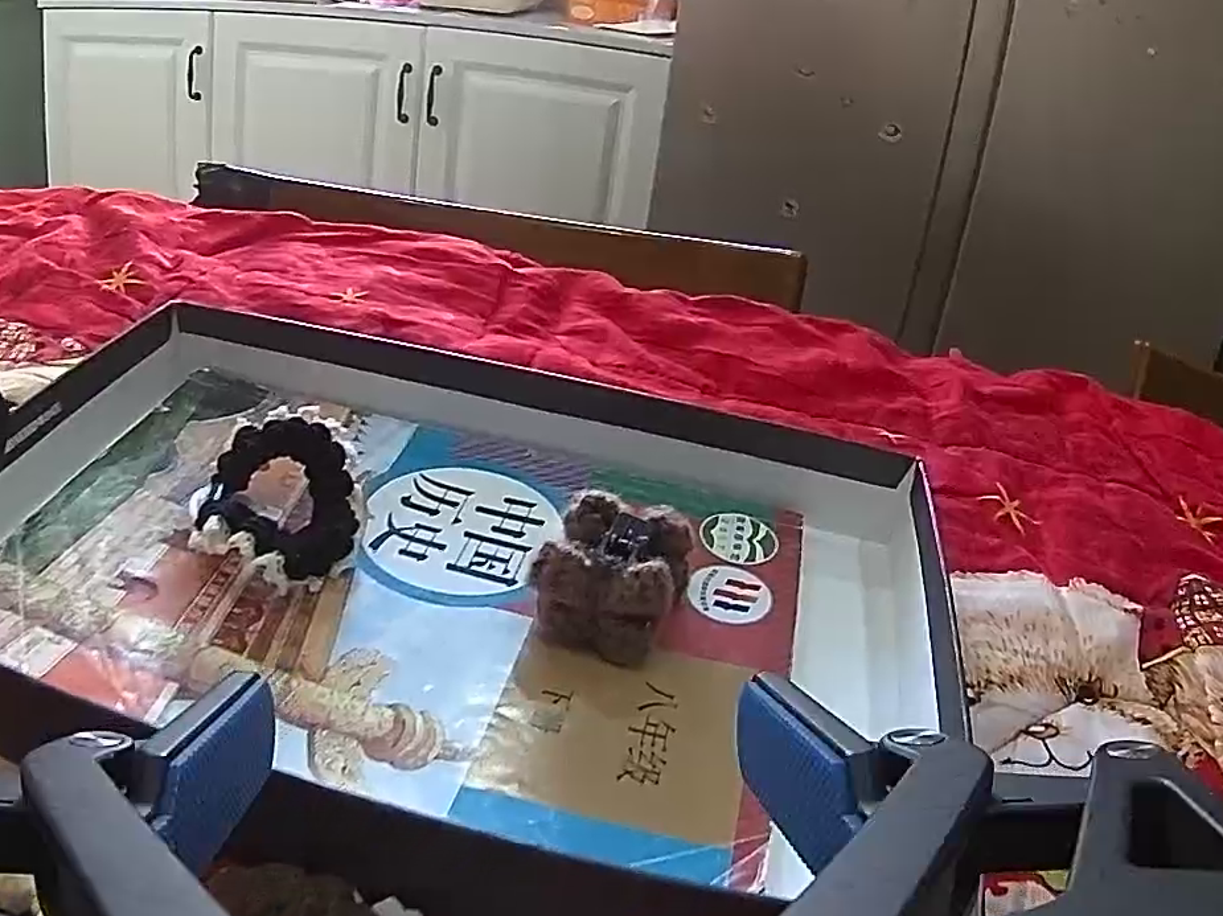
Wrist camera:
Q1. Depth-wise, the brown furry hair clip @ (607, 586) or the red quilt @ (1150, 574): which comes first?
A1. The brown furry hair clip.

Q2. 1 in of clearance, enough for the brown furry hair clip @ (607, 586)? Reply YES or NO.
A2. NO.

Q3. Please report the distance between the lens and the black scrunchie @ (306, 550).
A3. 30.4 cm.

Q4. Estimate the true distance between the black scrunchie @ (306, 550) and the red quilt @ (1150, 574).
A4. 34.7 cm.

